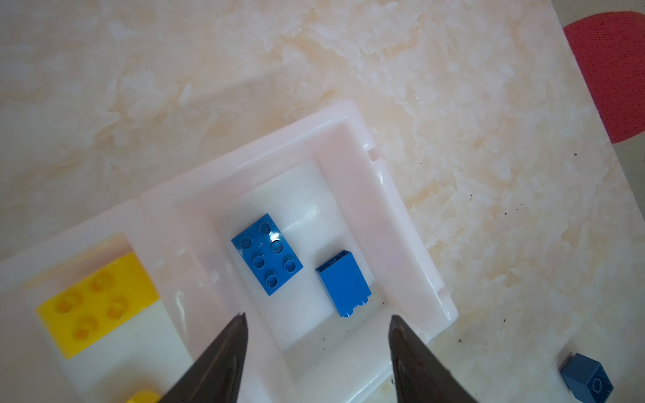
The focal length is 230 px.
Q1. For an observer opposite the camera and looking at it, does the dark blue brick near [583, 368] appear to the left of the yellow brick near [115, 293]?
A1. Yes

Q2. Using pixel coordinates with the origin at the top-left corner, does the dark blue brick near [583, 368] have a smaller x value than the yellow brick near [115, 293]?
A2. No

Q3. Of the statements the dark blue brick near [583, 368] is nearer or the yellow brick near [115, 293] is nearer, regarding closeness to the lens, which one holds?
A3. The yellow brick is nearer

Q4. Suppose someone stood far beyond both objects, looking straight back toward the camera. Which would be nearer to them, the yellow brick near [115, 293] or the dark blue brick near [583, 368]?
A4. The dark blue brick

